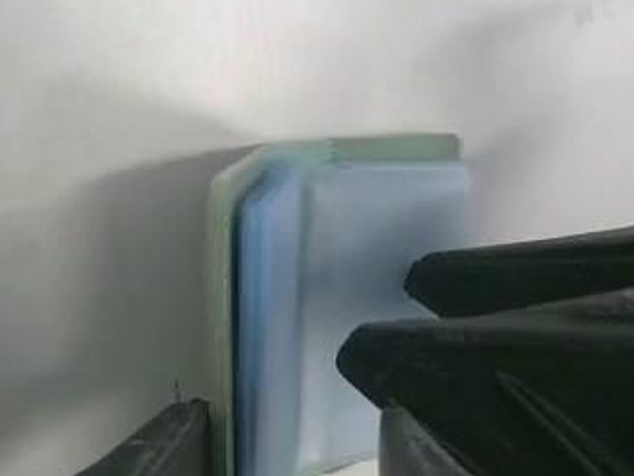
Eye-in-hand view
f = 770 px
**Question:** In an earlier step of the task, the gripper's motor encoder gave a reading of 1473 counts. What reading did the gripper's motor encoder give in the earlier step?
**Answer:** The gripper's motor encoder gave a reading of 1473 counts.

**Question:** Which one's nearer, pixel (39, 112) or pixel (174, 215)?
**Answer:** Pixel (39, 112)

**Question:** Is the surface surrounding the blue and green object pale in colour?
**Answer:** Yes, the surrounding surface is pale.

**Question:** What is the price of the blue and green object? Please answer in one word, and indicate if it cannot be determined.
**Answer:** Indeterminable

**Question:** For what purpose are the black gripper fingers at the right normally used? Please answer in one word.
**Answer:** Grasping

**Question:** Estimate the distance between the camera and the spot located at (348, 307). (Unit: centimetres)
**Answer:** About 22.5 cm

